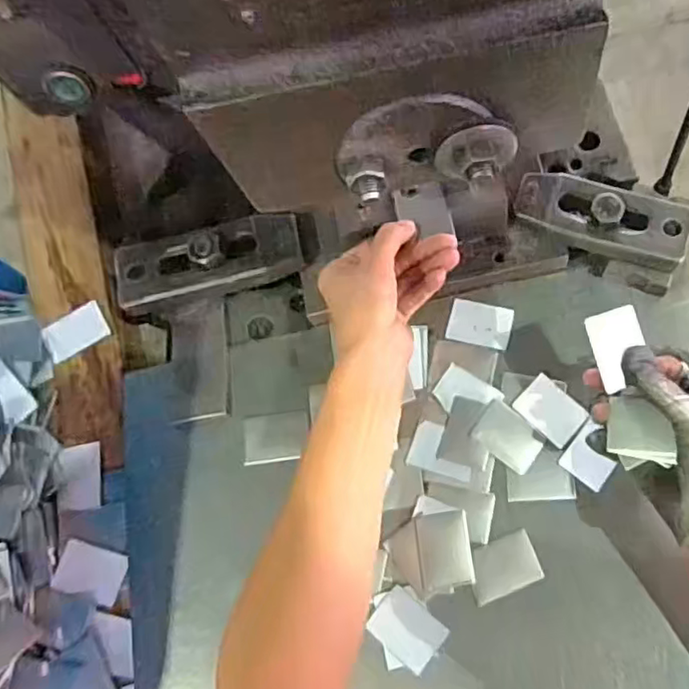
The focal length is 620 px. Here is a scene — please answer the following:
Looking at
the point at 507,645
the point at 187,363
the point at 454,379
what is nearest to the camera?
the point at 507,645

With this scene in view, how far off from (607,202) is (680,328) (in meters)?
0.114

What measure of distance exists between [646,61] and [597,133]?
1.191 metres

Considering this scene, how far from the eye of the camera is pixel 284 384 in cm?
50.0

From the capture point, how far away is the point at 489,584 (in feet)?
1.345

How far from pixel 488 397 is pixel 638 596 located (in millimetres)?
170

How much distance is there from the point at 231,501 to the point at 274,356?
11.2cm

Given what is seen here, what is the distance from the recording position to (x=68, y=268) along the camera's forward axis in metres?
0.584

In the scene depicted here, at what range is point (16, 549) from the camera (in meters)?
0.490

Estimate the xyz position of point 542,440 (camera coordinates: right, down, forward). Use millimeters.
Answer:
(147, 70, 429)

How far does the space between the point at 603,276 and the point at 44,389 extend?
1.451 ft

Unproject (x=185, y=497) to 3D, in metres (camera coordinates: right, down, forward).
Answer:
(-0.106, 0.111, 0.492)

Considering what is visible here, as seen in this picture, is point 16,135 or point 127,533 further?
point 16,135

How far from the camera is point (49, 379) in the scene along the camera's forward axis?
0.545 m

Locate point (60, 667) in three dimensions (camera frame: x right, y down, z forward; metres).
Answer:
(-0.182, 0.221, 0.481)

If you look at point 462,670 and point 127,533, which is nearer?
point 462,670

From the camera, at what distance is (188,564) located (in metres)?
0.474

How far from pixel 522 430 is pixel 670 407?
12.4 centimetres

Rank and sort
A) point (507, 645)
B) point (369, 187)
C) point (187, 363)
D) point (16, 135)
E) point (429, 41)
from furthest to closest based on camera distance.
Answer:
1. point (16, 135)
2. point (187, 363)
3. point (507, 645)
4. point (369, 187)
5. point (429, 41)

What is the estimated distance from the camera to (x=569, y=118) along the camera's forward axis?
493 millimetres

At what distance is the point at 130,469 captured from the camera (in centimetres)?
51.1

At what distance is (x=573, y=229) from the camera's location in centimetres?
43.9

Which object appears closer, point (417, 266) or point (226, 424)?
point (417, 266)
